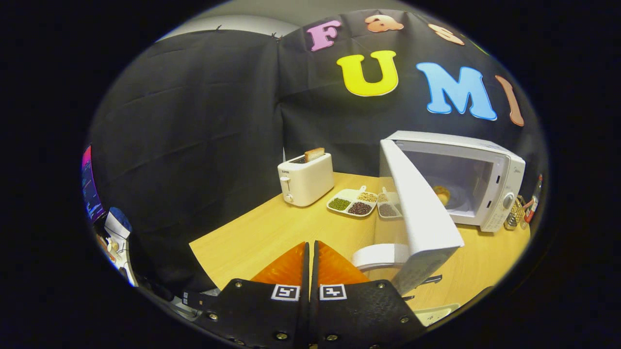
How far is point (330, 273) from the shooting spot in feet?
0.292

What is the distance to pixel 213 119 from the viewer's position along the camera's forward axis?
622 mm

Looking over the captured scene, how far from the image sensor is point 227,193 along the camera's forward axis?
777 mm

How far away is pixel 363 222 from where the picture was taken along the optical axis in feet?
1.410

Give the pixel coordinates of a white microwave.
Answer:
(490, 189)

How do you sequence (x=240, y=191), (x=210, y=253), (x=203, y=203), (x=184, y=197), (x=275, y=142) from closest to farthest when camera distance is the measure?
(x=210, y=253)
(x=184, y=197)
(x=203, y=203)
(x=240, y=191)
(x=275, y=142)

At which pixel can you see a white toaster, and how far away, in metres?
(305,180), 0.510 metres

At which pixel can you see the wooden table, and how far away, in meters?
(262, 233), 0.429 meters

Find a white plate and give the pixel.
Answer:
(380, 256)

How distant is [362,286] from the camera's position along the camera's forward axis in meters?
0.065

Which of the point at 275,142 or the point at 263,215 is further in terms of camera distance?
the point at 275,142

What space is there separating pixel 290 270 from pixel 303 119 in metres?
0.928

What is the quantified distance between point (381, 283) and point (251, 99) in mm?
999

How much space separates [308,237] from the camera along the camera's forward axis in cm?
39.7

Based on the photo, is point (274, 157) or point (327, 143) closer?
point (327, 143)

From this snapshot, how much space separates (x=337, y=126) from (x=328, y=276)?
81.3 centimetres

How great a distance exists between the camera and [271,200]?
0.614 meters

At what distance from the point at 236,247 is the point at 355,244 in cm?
32.2

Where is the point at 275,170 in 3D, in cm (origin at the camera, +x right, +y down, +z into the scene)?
(-25.5, -7.4, 101.0)

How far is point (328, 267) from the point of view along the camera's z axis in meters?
0.098

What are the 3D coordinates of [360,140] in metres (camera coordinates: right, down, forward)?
(0.226, -0.230, 0.751)
